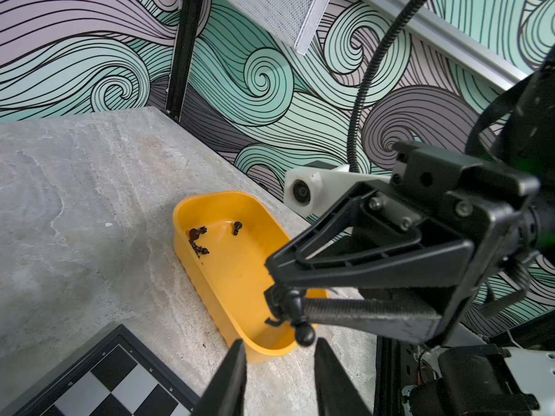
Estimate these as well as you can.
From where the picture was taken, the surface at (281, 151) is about 0.619 meters away.
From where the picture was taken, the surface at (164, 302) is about 0.302 meters away.
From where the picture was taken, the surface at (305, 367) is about 0.323 meters away.
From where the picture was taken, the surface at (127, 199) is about 0.388 meters away.
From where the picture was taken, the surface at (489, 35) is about 0.396 meters away.
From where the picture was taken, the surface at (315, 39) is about 0.498 meters away.
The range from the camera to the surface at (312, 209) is 0.195 meters.
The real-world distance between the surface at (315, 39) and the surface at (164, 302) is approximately 0.536 meters.
